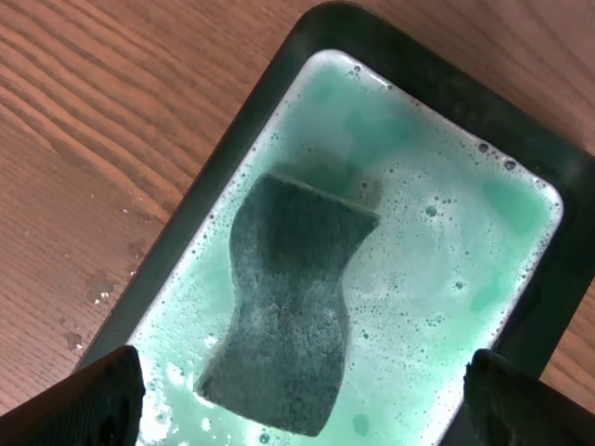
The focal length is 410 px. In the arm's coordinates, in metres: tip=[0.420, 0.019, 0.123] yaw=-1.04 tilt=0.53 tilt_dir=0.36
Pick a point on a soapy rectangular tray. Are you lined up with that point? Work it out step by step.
Soapy rectangular tray: pixel (583, 237)
Where the gripper would land: (281, 310)
Error right in the picture ≈ 0.158 m
Error up in the picture ≈ 0.037 m
Picture right, in the arm's axes = (cos(yaw), sin(yaw)) = (cos(-1.04), sin(-1.04)) = (0.506, -0.862)
Picture up, in the arm's axes = (-sin(yaw), cos(yaw)) = (0.862, 0.506)
Move = error right × picture right + error up × picture up = 0.158 × (0.506, -0.862) + 0.037 × (0.862, 0.506) = (0.112, -0.117) m
Target = tip + move = (0.420, 0.019) + (0.112, -0.117) = (0.532, -0.098) m
Length of the move = √(0.112² + (-0.117)²) = 0.162 m
Lined up (within 0.02 m)? 0.162 ≥ 0.02, so no
